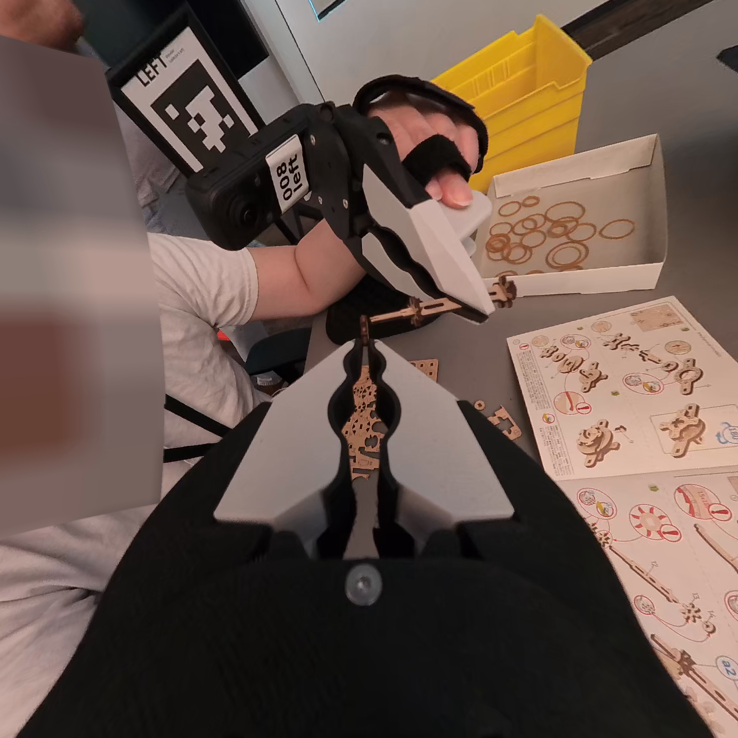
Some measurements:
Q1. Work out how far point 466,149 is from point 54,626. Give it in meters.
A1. Approx. 0.439 m.

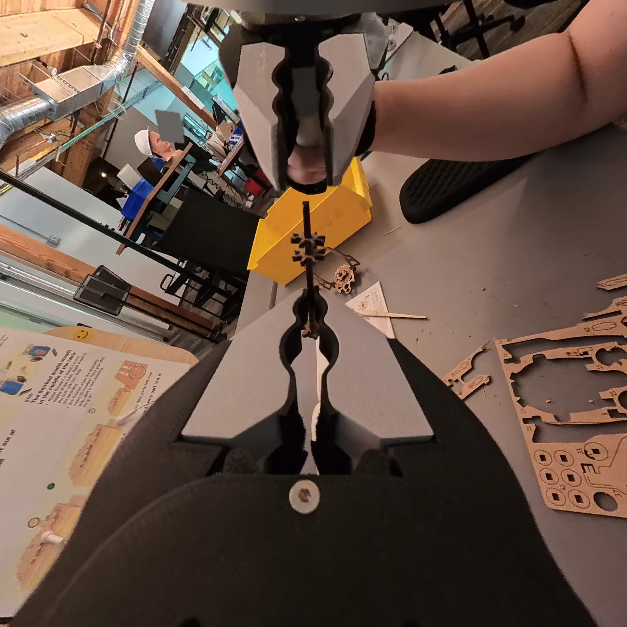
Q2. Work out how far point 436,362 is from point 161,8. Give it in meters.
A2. Approx. 6.955 m.

